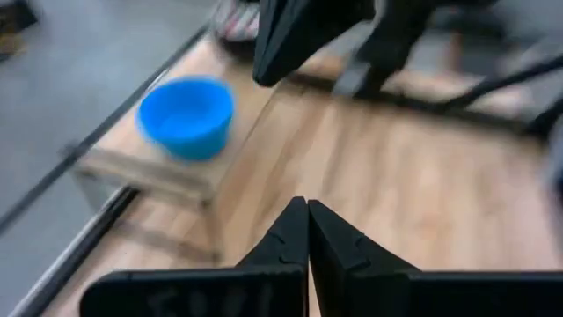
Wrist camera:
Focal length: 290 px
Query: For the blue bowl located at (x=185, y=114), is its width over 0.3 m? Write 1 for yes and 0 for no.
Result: 0
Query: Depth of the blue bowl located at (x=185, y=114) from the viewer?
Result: About 0.400 m.
